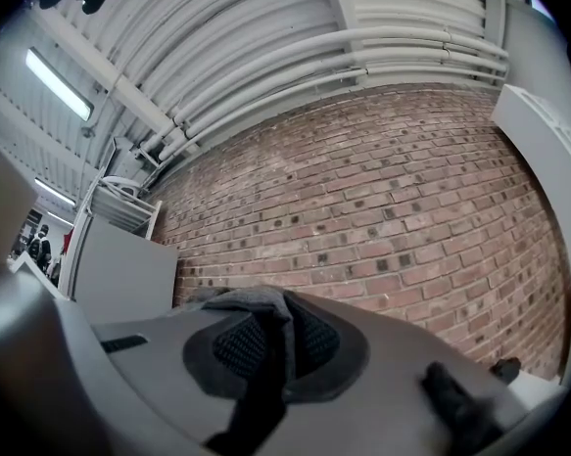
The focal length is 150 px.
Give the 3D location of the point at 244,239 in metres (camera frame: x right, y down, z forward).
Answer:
(-0.196, 0.055, 0.690)

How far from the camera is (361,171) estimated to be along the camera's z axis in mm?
588

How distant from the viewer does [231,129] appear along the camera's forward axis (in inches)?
46.85

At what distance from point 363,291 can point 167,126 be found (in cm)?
175.3

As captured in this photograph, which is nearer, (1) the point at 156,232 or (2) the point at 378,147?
(2) the point at 378,147

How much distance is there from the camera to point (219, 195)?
35.14 inches

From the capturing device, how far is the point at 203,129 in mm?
1011

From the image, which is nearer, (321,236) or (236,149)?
(321,236)

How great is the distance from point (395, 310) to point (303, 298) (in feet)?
1.597

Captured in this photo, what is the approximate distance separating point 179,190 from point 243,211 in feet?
3.046

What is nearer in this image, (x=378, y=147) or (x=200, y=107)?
(x=378, y=147)

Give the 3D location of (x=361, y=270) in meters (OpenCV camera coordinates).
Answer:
(0.258, 0.145, 0.464)

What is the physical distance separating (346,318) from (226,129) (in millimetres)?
1621

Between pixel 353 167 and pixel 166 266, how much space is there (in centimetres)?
106.4

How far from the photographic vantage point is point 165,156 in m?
1.166

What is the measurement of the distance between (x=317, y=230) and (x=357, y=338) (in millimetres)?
529

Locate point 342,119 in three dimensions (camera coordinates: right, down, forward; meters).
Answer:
(0.354, -0.658, 0.750)

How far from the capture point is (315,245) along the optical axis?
0.555 meters

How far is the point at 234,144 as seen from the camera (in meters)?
1.093

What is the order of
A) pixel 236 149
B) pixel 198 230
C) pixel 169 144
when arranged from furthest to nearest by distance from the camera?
pixel 169 144 → pixel 236 149 → pixel 198 230

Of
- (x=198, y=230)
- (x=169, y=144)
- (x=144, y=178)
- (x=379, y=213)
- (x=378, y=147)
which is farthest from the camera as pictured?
(x=144, y=178)

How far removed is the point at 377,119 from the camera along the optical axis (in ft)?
2.156

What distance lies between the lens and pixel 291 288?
529 millimetres
